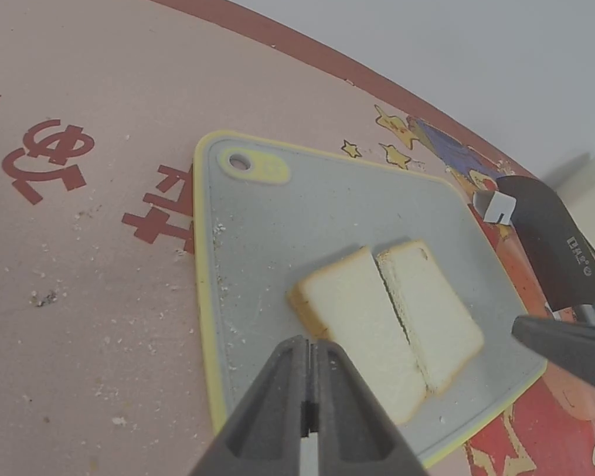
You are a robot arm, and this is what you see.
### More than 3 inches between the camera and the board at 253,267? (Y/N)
Y

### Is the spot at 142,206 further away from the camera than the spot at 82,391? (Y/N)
Y

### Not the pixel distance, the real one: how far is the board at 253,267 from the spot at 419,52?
Straight line: 17.4 inches.

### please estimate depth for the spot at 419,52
The spot at 419,52 sits about 15.6 inches away.

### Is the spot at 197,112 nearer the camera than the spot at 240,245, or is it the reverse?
Looks like the spot at 240,245.

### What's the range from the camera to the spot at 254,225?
Roughly 6.1 inches.

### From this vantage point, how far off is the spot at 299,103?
I'd estimate 10.0 inches.

